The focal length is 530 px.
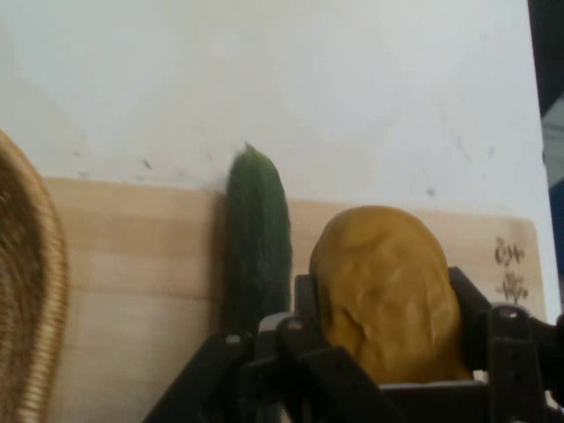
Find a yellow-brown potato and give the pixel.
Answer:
(388, 291)

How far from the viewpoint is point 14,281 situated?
0.820 ft

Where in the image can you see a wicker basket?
(31, 291)

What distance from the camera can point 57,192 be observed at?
0.27 metres

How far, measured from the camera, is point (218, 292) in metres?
0.26

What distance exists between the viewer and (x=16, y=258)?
9.90 inches

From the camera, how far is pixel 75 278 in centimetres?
25.4

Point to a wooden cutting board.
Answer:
(124,264)

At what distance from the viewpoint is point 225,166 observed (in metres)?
0.30

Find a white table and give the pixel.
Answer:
[308,79]

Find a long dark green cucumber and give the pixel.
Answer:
(255, 238)

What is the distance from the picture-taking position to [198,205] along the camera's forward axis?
0.27 meters
